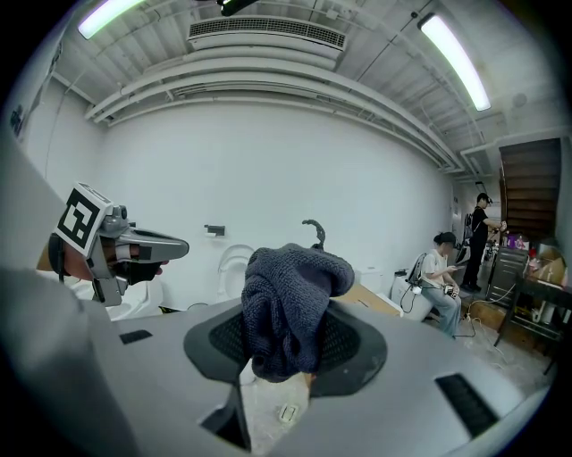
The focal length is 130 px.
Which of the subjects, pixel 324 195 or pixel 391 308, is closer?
pixel 391 308

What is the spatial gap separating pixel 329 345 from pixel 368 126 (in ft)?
7.181

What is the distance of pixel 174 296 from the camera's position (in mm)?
1152

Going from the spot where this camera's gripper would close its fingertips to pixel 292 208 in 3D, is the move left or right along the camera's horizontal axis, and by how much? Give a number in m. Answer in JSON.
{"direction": "right", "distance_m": 0.063}

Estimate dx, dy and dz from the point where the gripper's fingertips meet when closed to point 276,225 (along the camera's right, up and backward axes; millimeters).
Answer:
(-90, 95, -1165)

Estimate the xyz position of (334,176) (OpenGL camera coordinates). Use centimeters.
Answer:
(50.5, 56.7, -132.7)

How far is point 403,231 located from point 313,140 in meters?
1.700

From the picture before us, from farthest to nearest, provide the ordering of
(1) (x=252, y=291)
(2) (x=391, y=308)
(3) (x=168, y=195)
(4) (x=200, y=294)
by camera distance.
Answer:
(4) (x=200, y=294) → (3) (x=168, y=195) → (2) (x=391, y=308) → (1) (x=252, y=291)

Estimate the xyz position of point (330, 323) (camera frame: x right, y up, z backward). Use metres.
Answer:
(0.028, -0.060, -0.074)

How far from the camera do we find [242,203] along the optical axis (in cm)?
120.2

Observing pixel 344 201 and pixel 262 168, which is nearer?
pixel 262 168

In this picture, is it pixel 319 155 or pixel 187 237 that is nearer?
pixel 187 237

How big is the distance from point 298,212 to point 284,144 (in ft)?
2.330

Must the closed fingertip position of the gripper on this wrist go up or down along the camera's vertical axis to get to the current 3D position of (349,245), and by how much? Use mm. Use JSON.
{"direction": "down", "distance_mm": 116}

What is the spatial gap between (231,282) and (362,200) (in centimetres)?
156.7

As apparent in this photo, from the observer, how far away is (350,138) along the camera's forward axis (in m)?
1.326

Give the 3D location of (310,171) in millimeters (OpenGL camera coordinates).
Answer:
(238, 583, -1282)

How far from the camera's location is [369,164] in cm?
138.8

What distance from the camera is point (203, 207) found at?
1140 mm

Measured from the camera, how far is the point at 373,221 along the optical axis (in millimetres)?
1448

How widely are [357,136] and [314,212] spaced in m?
1.140

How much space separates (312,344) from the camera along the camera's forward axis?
7.2 cm

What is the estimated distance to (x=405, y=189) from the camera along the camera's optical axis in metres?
1.515

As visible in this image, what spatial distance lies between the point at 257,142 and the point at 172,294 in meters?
1.849

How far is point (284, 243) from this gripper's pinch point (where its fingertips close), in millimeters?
1195

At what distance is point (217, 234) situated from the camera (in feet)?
3.701

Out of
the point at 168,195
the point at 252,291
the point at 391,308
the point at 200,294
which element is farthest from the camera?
the point at 200,294
